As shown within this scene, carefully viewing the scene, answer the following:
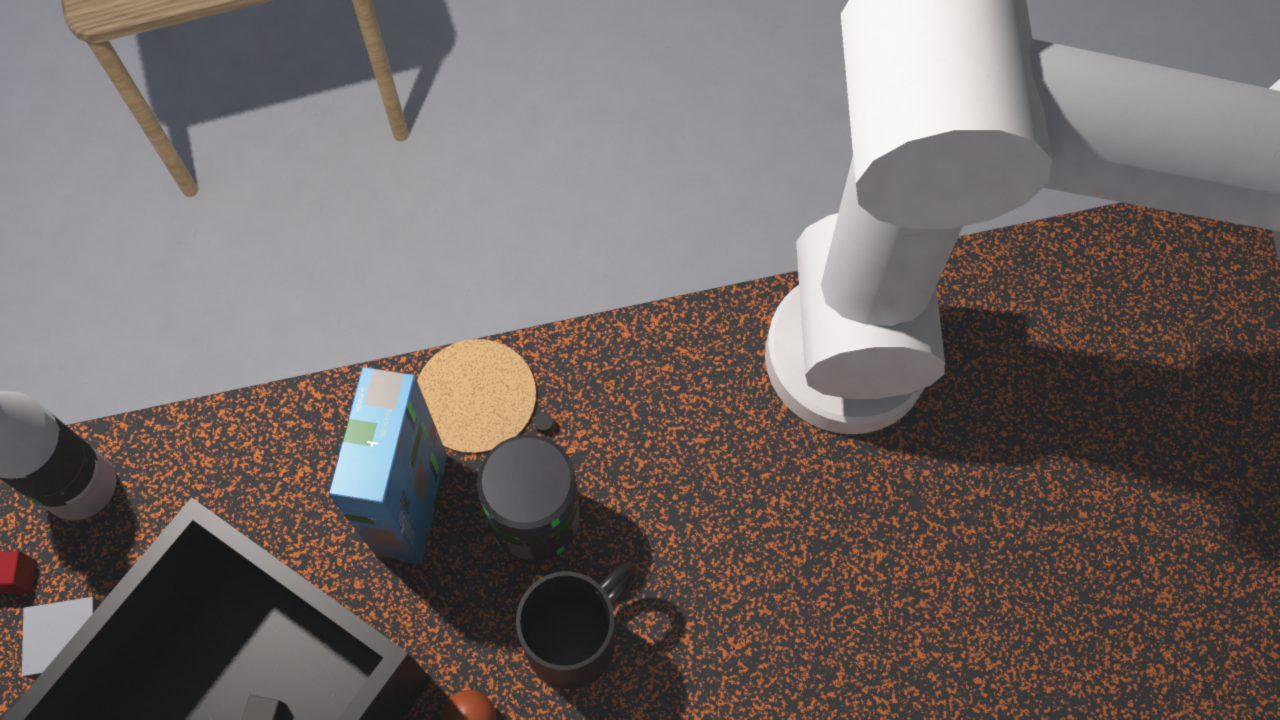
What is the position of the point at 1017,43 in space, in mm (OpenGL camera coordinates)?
(208, 175, -676)

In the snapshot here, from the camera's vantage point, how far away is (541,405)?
1055 millimetres

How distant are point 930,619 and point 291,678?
0.510 m

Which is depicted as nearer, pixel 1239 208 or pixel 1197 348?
pixel 1239 208

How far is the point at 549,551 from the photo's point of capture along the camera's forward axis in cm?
97.7

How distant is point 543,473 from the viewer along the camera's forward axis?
0.917m

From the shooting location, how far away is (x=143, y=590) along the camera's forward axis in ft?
2.893

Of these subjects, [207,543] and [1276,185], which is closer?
[1276,185]

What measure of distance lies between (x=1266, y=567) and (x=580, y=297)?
4.177 feet

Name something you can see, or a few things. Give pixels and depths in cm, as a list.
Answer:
- mug (571, 625): 97.8 cm
- can (530, 497): 90.9 cm

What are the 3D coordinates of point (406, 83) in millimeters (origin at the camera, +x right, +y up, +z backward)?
(-429, 509, -2252)

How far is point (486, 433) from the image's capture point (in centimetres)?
104.0

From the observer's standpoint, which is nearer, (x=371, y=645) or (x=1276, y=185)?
(x=1276, y=185)

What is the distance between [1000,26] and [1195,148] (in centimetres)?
13.9

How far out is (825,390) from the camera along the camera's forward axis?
0.985 meters

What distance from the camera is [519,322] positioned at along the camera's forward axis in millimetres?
2068

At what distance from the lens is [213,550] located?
0.947 m

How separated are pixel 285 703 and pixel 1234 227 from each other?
3.057 ft
